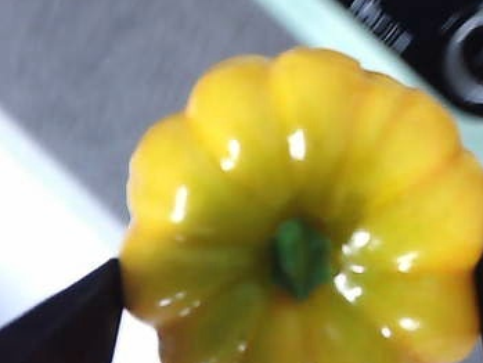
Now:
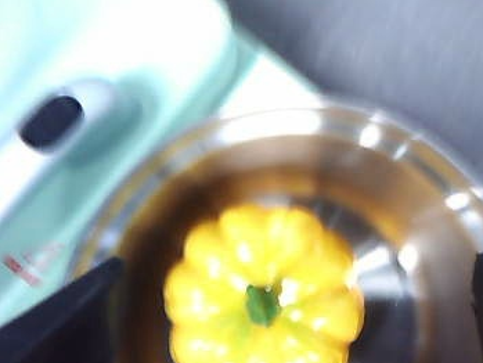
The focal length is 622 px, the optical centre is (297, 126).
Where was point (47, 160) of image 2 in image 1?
out of view
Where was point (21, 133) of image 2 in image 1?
out of view
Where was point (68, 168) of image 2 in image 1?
out of view
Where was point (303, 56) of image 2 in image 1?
out of view
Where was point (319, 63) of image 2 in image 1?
out of view
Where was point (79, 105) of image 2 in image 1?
out of view
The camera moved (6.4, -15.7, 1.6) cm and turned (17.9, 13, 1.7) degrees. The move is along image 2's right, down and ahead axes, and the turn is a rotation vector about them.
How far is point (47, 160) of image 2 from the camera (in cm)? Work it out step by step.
Match in image 1: out of view, so can't triangulate
Depth by eye ≈ 22.2 cm
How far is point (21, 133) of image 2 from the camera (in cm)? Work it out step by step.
Match in image 1: out of view, so can't triangulate
Depth by eye ≈ 22.2 cm
